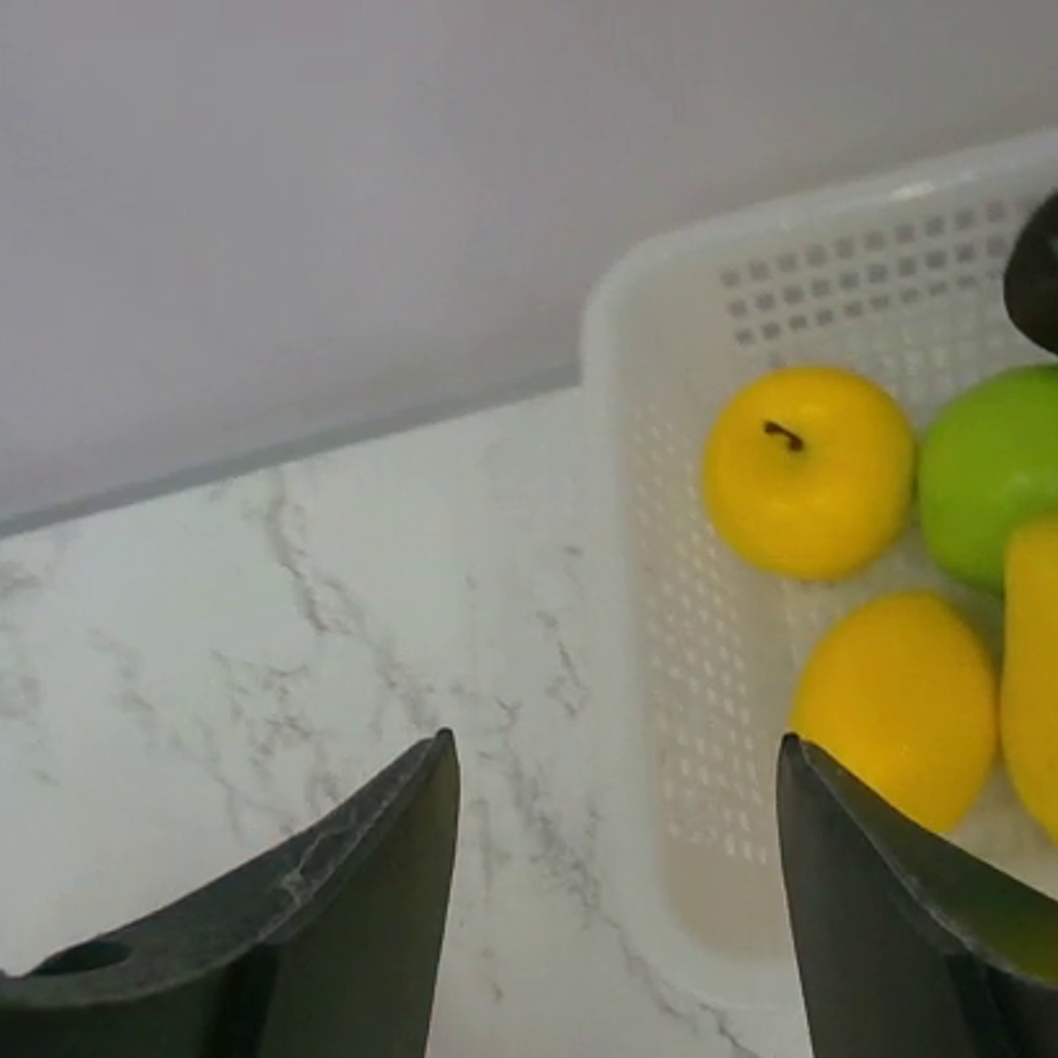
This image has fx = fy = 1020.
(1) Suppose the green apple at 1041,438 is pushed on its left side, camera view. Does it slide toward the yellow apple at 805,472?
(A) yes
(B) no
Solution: B
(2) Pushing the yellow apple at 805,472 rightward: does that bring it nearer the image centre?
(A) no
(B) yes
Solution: A
